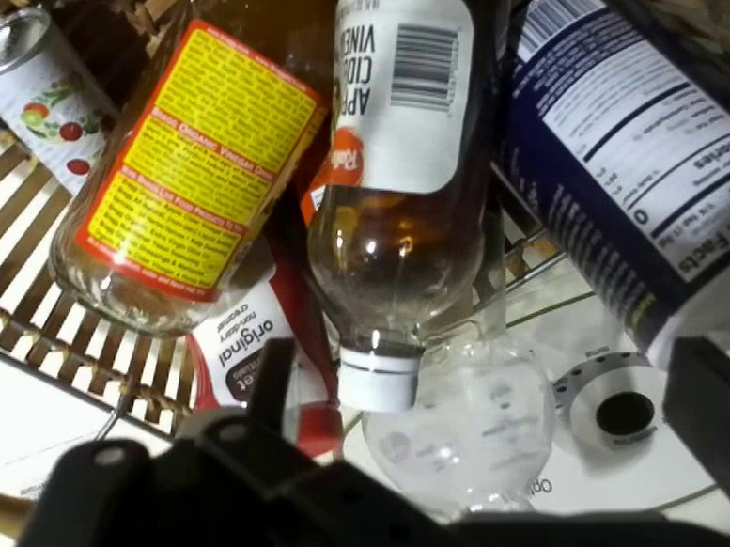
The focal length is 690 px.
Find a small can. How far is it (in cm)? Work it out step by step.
Pixel: (38, 101)
Opposite edges: (9, 129), (82, 62)
Span in the image = sqrt((82 - 9)**2 + (129 - 62)**2) = 99 px
Physical span ~ 4.0 cm
Distance = focal length * physical span / span in the image = 690 * 4.0 / 99 = 27.9 cm
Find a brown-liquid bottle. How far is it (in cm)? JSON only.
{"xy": [400, 256], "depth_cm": 22.6}
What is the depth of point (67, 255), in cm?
26.0
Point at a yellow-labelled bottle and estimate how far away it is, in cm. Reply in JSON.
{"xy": [199, 171], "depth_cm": 24.8}
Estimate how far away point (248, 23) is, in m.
0.236
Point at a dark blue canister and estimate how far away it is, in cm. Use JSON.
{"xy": [654, 123], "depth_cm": 22.0}
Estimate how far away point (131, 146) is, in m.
0.251
